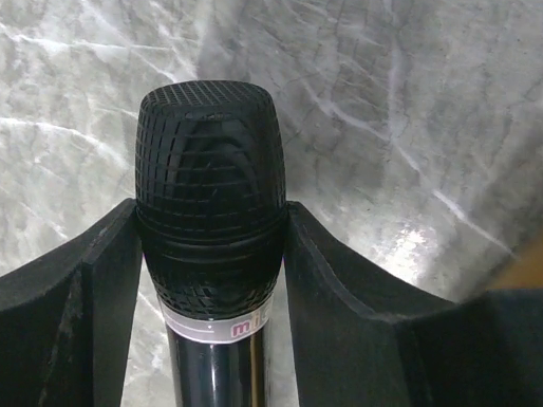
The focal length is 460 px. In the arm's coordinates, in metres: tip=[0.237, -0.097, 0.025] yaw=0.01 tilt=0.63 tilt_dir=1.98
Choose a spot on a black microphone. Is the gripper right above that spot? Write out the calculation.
Black microphone: at (210, 174)
Going straight down, the gripper lands at: (213, 208)
Gap right in the image ≈ 0.009 m
Gap up in the image ≈ 0.023 m
Image right, in the arm's axes = (cos(yaw), sin(yaw)) = (cos(0.01), sin(0.01)) = (1.000, 0.010)
Image up, in the arm's axes = (-sin(yaw), cos(yaw)) = (-0.010, 1.000)
Move = gap right × image right + gap up × image up = 0.009 × (1.000, 0.010) + 0.023 × (-0.010, 1.000) = (0.009, 0.023) m
Target = tip + move = (0.237, -0.097) + (0.009, 0.023) = (0.246, -0.074) m
Distance to move = √(0.009² + 0.023²) = 0.025 m
Lined up (within 0.02 m)? 0.025 ≥ 0.02, so no
